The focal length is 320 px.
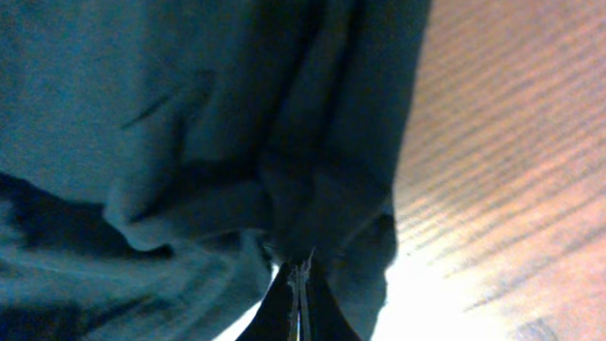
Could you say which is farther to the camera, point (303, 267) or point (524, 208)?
point (524, 208)

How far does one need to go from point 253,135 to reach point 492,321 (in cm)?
13.0

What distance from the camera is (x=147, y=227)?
12.6 centimetres

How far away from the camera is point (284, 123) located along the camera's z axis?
0.420ft

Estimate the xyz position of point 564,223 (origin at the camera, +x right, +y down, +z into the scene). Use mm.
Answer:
(107, 22, 129)

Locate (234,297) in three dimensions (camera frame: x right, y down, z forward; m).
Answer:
(-0.031, 0.057, 0.139)

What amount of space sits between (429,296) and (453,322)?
1.6cm

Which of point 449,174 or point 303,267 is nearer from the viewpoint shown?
point 303,267

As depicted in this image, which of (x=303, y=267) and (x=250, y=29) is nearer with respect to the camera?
(x=303, y=267)

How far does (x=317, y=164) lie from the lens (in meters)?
0.127

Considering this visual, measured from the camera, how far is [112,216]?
0.431 ft

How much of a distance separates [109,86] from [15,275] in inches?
3.87

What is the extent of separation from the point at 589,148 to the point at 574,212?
0.026 meters

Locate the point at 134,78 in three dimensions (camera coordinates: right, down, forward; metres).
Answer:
(-0.070, -0.038, 0.129)

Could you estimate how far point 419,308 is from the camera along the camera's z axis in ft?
0.454

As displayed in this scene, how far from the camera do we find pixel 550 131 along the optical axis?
0.125 metres

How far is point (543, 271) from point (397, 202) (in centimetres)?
6.8

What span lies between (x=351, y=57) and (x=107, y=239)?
12.9 centimetres

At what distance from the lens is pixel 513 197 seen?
0.129 metres

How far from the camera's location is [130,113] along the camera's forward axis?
132mm

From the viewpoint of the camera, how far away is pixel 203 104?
0.127 meters
